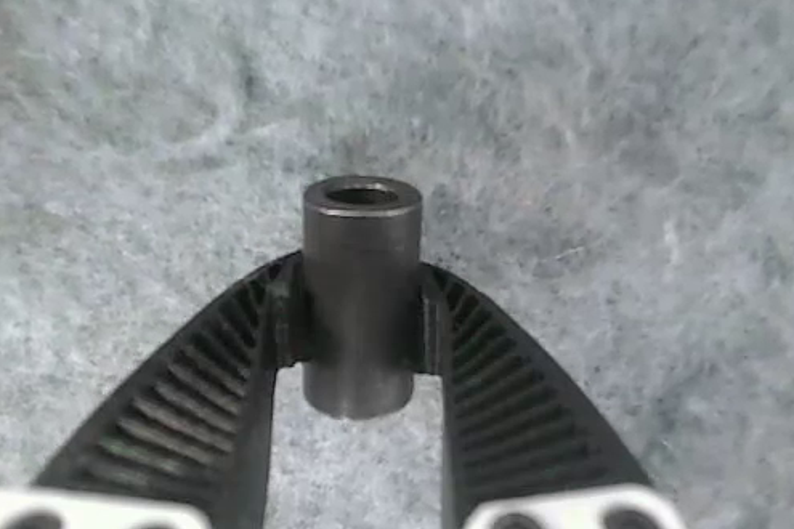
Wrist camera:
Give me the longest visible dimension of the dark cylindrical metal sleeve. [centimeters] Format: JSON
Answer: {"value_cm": 4}
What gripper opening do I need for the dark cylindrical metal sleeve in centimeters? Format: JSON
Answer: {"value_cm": 2}
